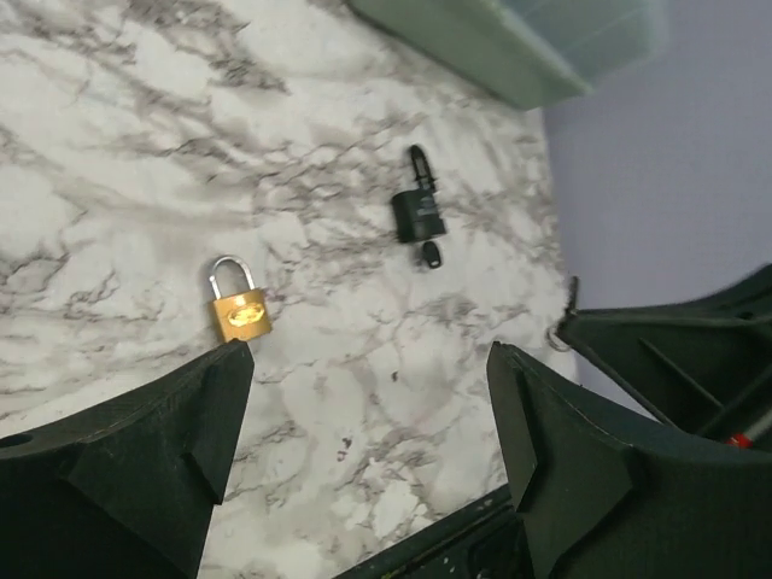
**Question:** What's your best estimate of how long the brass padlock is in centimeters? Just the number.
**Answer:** 5.9

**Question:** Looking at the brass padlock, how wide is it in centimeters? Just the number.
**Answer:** 3.5

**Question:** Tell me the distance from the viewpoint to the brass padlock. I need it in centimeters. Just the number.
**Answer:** 30.8

